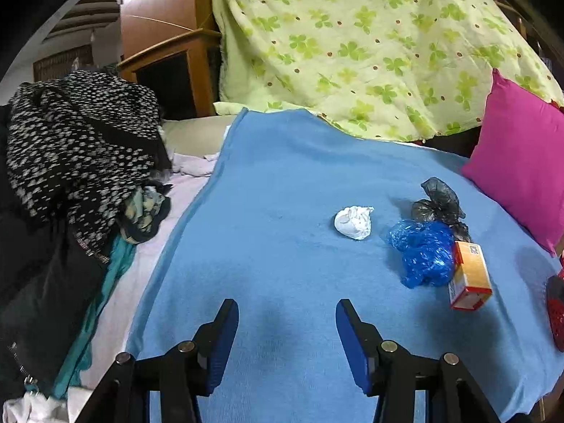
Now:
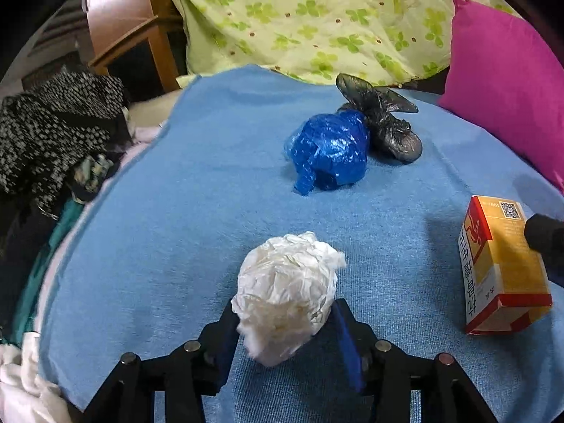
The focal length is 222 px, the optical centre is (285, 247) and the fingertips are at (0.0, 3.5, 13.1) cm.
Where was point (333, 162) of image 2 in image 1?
[441, 276]
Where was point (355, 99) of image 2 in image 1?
[439, 201]
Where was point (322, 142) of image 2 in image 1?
[436, 262]
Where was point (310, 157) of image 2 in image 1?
[425, 269]
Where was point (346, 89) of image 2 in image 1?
[434, 191]
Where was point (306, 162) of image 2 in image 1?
[420, 270]
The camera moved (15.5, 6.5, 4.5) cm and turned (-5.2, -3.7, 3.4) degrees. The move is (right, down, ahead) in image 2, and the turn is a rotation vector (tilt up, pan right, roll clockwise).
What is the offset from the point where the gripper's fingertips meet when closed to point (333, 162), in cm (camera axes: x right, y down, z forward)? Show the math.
In image 1: (441, 276)
Lens distortion: too large to triangulate
Depth ≈ 15.8 cm
Right of the camera ≈ 3.7 cm
Down from the camera ≈ -6.5 cm
Offset = (right, down, depth) - fingertips = (3.7, -6.5, 15.8) - (0.0, 3.5, 13.1) = (3.7, -10.0, 2.7) cm
If I closed now, would that point be between the fingertips? no
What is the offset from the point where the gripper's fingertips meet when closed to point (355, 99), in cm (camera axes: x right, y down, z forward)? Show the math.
In image 1: (439, 201)
Lens distortion: too large to triangulate
Depth ≈ 20.0 cm
Right of the camera ≈ 8.0 cm
Down from the camera ≈ -16.6 cm
Offset = (right, down, depth) - fingertips = (8.0, -16.6, 20.0) - (0.0, 3.5, 13.1) = (8.0, -20.1, 6.9) cm
If I closed now, would that point be between the fingertips? no
